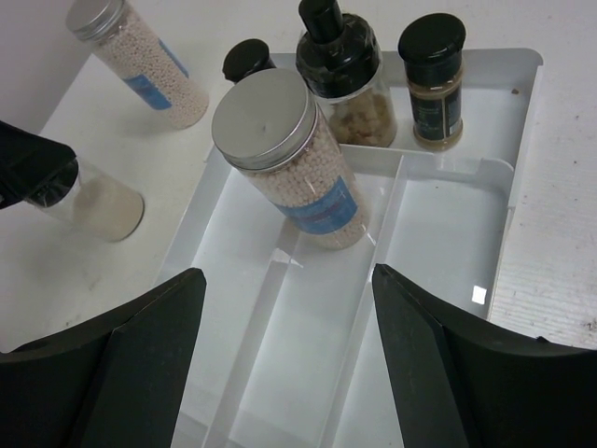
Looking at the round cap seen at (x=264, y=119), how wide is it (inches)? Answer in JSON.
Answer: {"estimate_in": 2}
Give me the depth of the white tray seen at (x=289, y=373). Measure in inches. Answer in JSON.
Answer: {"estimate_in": 11}
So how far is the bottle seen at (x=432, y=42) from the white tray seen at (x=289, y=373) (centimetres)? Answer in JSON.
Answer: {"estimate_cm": 26}
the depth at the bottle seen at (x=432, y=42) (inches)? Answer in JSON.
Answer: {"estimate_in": 9}
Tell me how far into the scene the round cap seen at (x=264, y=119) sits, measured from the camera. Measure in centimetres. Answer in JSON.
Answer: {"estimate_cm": 19}
